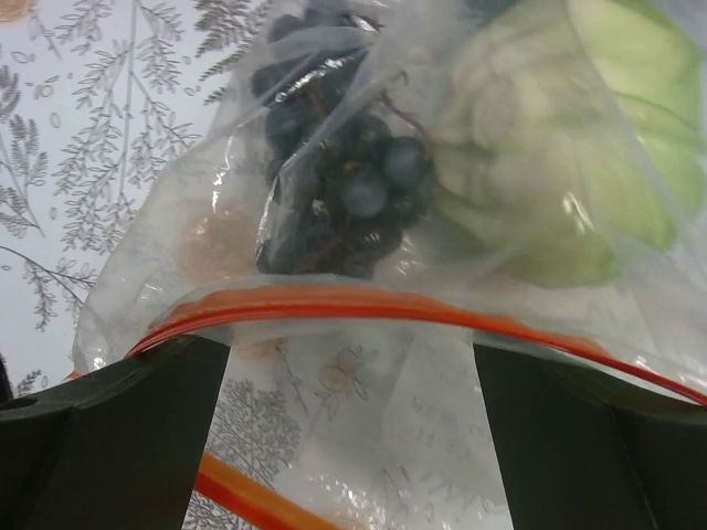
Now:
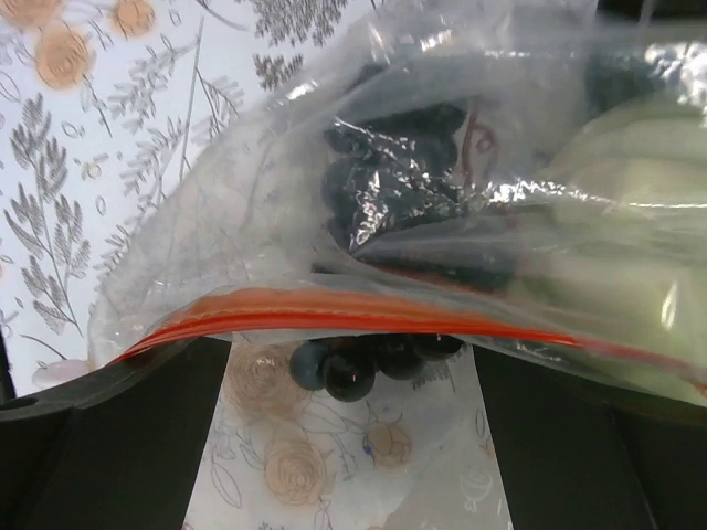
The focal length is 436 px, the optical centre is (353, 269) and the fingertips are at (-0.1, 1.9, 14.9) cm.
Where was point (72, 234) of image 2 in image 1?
[28, 148]
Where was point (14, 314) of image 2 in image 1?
out of view
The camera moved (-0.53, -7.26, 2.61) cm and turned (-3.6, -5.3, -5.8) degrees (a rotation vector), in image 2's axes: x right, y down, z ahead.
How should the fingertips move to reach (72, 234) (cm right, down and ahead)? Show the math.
Match in image 1: (28, 148)
Lens distortion: small
With the camera's turn undone = (28, 148) rotated by (3.6, 5.3, 5.8) degrees = (95, 97)
Shift in y = 97 − 234 = -137 px
Pixels from centre = 97 − 269 = -172 px
Depth = (focal length × move down − pixels from centre × move ahead) / shift = (436 × (-7.26) − (-172) × 2.61) / (-137) = (-3165.36 − (-448.92)) / (-137) = -2716.44 / (-137) = 19.8 cm
Right of the camera ≈ -12.9 cm
Down from the camera ≈ -1.6 cm
Offset = (right, down, depth) − fingertips = (-12.9, -1.6, 19.8) − (-0.1, 1.9, 14.9) = (-12.8, -3.5, 4.9) cm
If I closed now, would that point be between the fingertips? no
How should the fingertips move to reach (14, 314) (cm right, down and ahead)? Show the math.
Match in image 1: out of view, so can't triangulate
Estimated depth ≈ 19.5 cm
Right of the camera ≈ -15.4 cm
Down from the camera ≈ 2.0 cm
Offset = (right, down, depth) − fingertips = (-15.4, 2.0, 19.5) − (-0.1, 1.9, 14.9) = (-15.3, 0.1, 4.6) cm
If I closed now, would that point be between the fingertips? no
